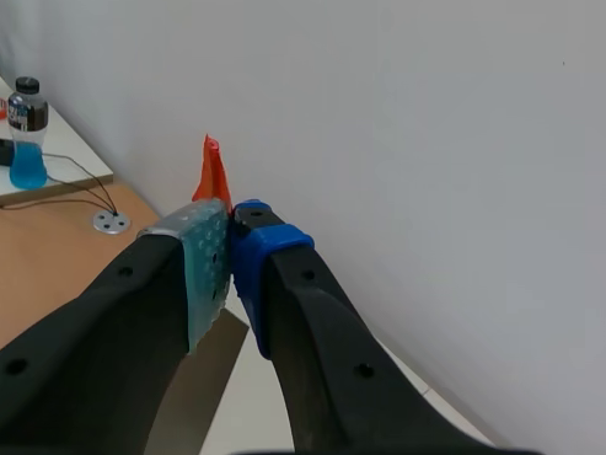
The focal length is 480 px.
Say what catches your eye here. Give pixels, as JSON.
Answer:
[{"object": "orange handle", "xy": [210, 178]}]

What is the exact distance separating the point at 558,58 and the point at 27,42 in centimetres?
126.6

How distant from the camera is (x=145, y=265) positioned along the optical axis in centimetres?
9.1

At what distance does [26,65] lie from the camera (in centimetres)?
124.9

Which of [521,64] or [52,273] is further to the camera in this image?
[52,273]

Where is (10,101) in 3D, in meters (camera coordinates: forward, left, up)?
(0.834, 0.532, 0.229)

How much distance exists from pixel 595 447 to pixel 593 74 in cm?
39.6

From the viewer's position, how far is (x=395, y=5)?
550 millimetres

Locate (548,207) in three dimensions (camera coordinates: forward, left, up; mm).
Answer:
(508, -254, 21)

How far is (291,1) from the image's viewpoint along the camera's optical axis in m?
0.640

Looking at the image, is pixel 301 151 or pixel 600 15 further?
pixel 301 151

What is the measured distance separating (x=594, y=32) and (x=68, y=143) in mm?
1039

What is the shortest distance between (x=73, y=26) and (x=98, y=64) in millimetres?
128

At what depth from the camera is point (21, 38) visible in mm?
1227

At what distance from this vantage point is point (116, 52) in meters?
0.948

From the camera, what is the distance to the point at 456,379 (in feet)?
2.091

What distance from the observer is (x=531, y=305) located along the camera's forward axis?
54.7 centimetres

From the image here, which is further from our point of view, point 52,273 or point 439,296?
point 52,273
